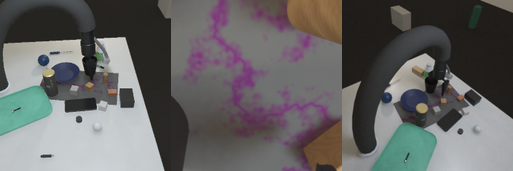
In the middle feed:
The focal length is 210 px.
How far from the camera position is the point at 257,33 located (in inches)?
4.31

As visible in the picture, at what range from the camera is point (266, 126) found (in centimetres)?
12.5

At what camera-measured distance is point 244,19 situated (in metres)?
0.107

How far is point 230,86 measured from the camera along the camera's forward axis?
0.117 m

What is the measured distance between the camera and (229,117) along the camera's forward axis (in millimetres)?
122
